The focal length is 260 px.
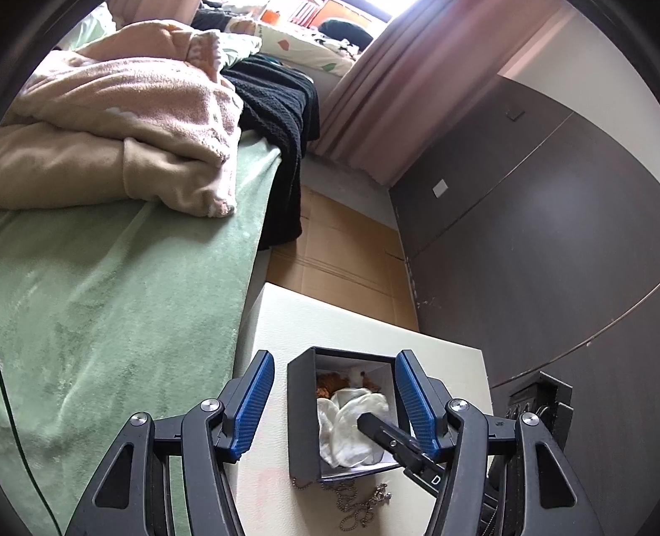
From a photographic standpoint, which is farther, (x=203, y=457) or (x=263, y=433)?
(x=263, y=433)

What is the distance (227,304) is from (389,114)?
1.39 meters

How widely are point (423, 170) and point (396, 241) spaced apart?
0.49m

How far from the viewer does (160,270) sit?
226mm

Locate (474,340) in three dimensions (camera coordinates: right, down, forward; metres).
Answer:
(0.517, 0.249, 0.789)

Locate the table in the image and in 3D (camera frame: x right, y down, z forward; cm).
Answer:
[343,327], at (1.7, 7.2, 30.6)

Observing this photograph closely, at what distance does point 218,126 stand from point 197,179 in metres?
0.10

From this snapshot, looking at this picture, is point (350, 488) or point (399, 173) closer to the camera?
point (350, 488)

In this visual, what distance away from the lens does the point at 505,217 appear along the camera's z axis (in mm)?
826

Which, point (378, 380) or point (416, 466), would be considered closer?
point (416, 466)

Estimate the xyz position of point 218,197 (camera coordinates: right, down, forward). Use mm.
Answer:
(-134, -87, 284)

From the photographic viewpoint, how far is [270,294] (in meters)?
0.28

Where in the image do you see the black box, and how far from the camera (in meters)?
(301, 415), 0.186 meters

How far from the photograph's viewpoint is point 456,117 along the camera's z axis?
1193mm

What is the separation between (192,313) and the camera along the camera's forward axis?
0.22 meters

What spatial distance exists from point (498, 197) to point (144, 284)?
114.5cm

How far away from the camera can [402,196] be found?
5.060 ft

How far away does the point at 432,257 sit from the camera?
1.14m

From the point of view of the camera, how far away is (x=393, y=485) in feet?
0.68
